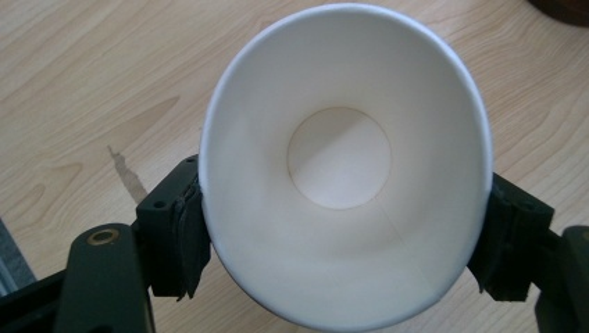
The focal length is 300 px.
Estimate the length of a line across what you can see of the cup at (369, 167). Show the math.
True size ≈ 7.6 cm
Endpoints: (199, 167), (491, 167)
Size in pixels = 491 − 199 = 292 px
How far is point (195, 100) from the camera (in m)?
0.19
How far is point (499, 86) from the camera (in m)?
0.19
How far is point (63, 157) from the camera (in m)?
0.18
